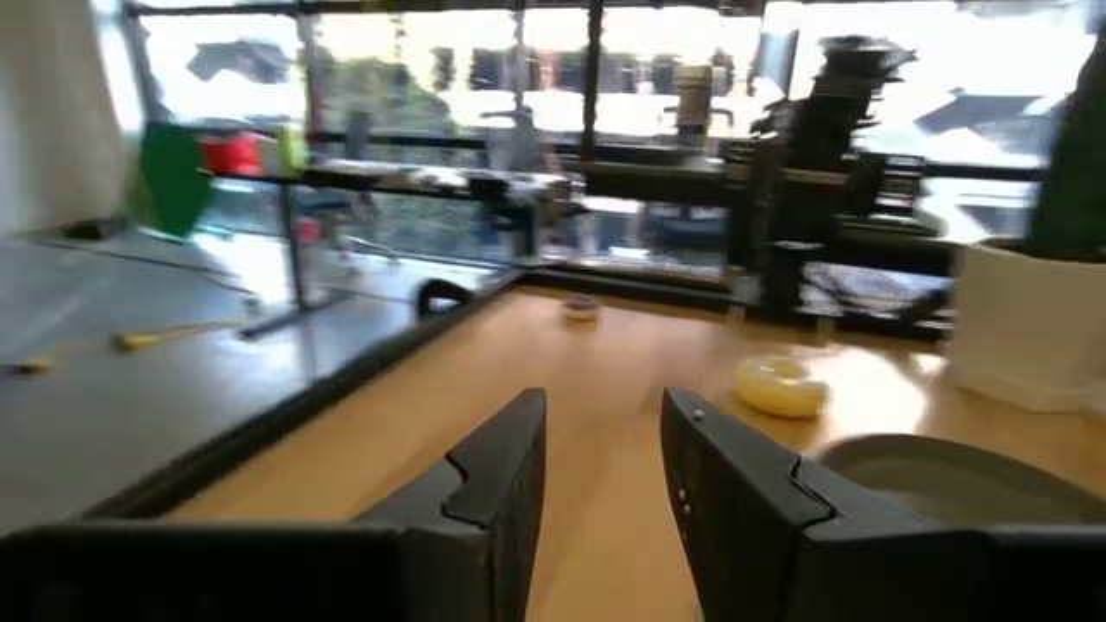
<question>the cream donut at [778, 387], width
Report lengths in cm. A rough figure will do. Just the number.</question>
<answer>7</answer>
<question>what depth is the cream donut at [778, 387] at
Report lengths in cm. A rough figure will do. Just the number.</question>
<answer>48</answer>
